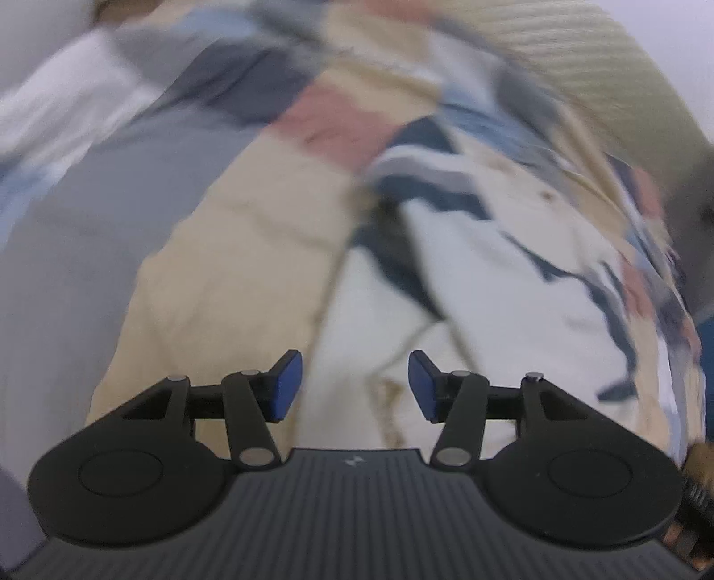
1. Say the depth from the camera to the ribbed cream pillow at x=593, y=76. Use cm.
Around 76.1 cm.
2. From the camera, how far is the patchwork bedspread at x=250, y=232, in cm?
Around 28.5 cm.
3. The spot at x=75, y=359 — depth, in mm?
Around 162 mm.
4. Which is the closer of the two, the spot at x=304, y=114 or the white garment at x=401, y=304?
The white garment at x=401, y=304.
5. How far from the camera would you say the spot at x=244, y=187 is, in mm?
Around 308 mm.
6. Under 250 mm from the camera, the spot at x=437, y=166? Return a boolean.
False
